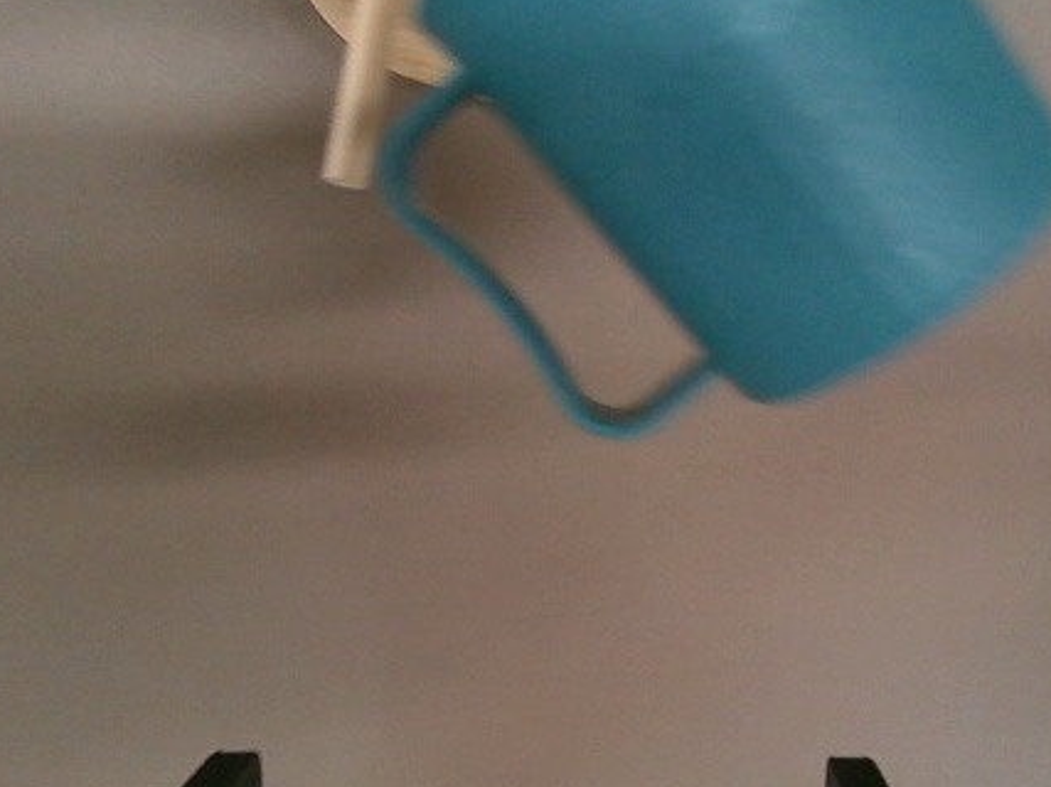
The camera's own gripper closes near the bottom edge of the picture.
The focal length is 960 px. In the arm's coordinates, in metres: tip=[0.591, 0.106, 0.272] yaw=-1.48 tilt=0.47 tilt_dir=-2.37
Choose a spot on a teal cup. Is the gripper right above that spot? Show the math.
Teal cup: at (707, 8)
Going straight down, the gripper lands at: (378, 292)
Gap right in the image ~ 0.035 m
Gap up in the image ~ 0.120 m
Image right, in the arm's axes = (cos(yaw), sin(yaw)) = (cos(-1.48), sin(-1.48)) = (0.091, -0.996)
Image up, in the arm's axes = (-sin(yaw), cos(yaw)) = (0.996, 0.091)
Move = gap right * image right + gap up * image up = 0.035 * (0.091, -0.996) + 0.120 * (0.996, 0.091) = (0.123, -0.024) m
Target = tip + move = (0.591, 0.106) + (0.123, -0.024) = (0.714, 0.082) m
Distance to move = sqrt(0.123**2 + (-0.024)**2) = 0.125 m
Lined up (within 0.02 m)? 0.125 >= 0.02, so no
